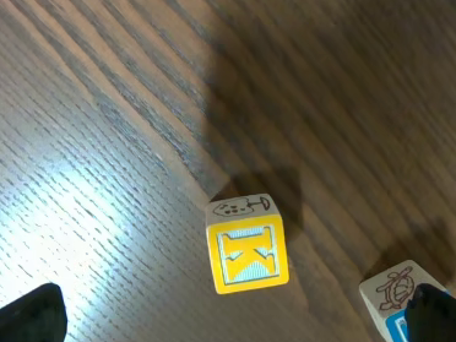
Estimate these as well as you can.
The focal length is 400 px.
When the white cube at (x=386, y=289) is pulled away from the wooden cube at (x=245, y=232), which side of the white cube at (x=386, y=289) goes first, left or right? Right.
To make the white cube at (x=386, y=289)'s bounding box enclose the wooden cube at (x=245, y=232) as well, do you extend it on the left or right side? Left.
